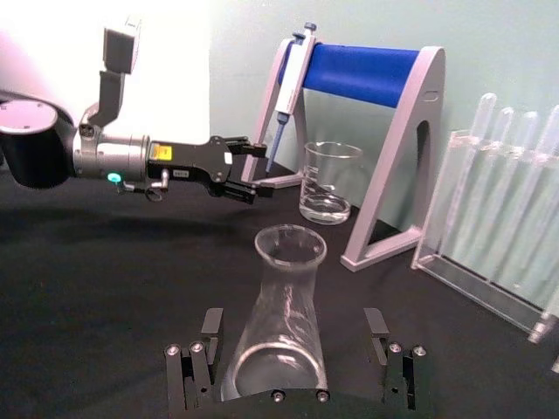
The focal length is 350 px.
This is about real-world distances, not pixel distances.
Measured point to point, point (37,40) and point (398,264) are 99.1 cm apart.
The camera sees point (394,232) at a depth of 56.7 cm.
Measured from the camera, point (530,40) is 37.9 cm away.
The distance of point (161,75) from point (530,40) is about 93.1 cm.
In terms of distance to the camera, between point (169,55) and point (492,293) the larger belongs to point (169,55).
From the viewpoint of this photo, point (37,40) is 85.2 cm away.
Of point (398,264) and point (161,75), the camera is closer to point (398,264).
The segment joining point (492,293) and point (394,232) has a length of 17.5 cm.
